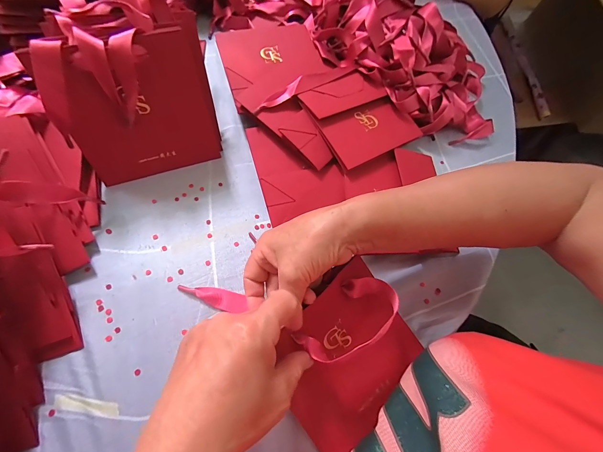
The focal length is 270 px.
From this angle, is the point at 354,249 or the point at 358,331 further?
the point at 358,331

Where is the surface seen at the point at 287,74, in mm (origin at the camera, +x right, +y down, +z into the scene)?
(-19, -206, 366)

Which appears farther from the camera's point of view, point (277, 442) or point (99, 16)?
point (99, 16)

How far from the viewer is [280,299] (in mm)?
189

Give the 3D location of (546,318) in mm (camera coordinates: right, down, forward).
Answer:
(1001, 379, 1103)

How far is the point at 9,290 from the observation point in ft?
0.75

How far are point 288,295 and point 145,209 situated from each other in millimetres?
225

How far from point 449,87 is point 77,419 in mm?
582

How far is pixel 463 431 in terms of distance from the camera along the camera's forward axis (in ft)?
0.59

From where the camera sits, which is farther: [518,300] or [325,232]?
[518,300]

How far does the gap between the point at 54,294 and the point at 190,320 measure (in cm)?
12.1

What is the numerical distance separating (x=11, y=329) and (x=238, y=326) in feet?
0.69

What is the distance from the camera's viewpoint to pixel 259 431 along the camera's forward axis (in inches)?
6.15

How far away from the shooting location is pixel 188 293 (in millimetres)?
282

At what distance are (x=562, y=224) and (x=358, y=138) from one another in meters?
0.22

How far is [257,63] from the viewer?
1.261 ft

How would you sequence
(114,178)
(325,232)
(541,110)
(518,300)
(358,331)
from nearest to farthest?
(325,232) < (358,331) < (114,178) < (541,110) < (518,300)

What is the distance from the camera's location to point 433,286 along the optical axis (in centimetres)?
31.5

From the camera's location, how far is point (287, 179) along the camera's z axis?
323 mm

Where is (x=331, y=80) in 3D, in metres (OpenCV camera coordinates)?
(0.040, -0.195, 0.364)

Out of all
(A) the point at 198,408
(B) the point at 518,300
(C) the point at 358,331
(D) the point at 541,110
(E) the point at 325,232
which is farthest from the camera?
(B) the point at 518,300

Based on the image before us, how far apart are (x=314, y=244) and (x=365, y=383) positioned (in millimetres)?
153

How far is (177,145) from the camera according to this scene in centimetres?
32.9
